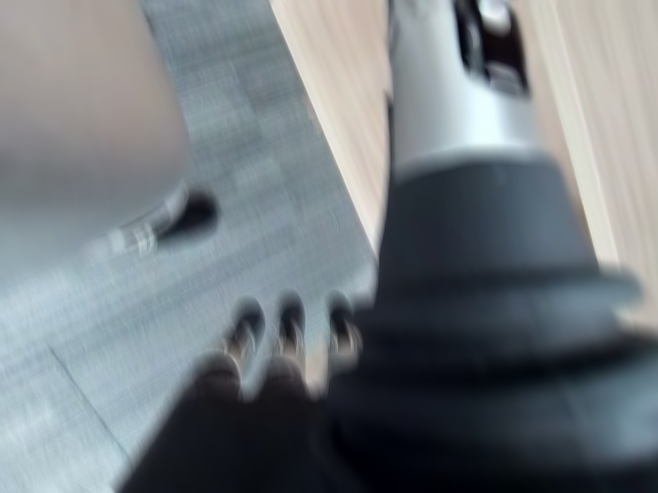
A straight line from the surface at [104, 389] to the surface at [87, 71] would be 0.605 m long.
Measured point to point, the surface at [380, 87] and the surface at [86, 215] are 0.572 m apart.
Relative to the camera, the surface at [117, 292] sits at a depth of 0.516 m.
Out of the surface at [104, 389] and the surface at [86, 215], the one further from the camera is the surface at [104, 389].
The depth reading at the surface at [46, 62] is 0.101 m.
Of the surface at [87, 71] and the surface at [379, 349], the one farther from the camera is the surface at [87, 71].
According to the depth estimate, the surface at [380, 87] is 0.598 m from the camera.
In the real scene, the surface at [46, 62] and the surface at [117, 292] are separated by 0.521 m, point to point.
